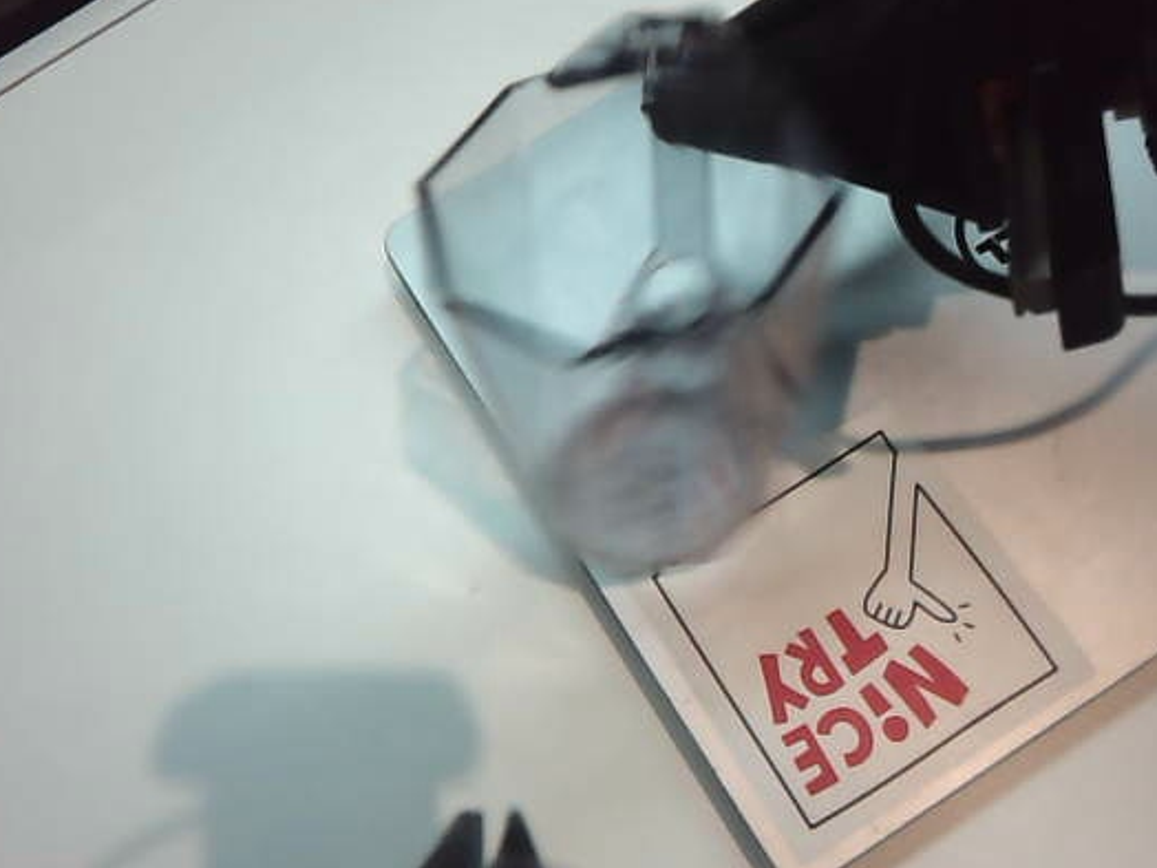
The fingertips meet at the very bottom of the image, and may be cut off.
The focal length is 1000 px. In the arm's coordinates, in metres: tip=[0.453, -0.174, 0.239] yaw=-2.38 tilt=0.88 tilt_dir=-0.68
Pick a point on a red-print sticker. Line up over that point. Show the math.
Red-print sticker: at (868, 668)
Where the gripper would land: (658, 838)
Gap right in the image ~ 0.057 m
Gap up in the image ~ 0.044 m
Image right, in the arm's axes = (cos(yaw), sin(yaw)) = (cos(-2.38), sin(-2.38)) = (-0.724, -0.690)
Image up, in the arm's axes = (-sin(yaw), cos(yaw)) = (0.690, -0.724)
Move = gap right * image right + gap up * image up = 0.057 * (-0.724, -0.690) + 0.044 * (0.690, -0.724) = (-0.011, -0.071) m
New position = tip + move = (0.453, -0.174) + (-0.011, -0.071) = (0.442, -0.245) m
Length of the move = sqrt((-0.011)**2 + (-0.071)**2) = 0.072 m
Lined up before moving (within 0.02 m)? 0.072 >= 0.02, so no
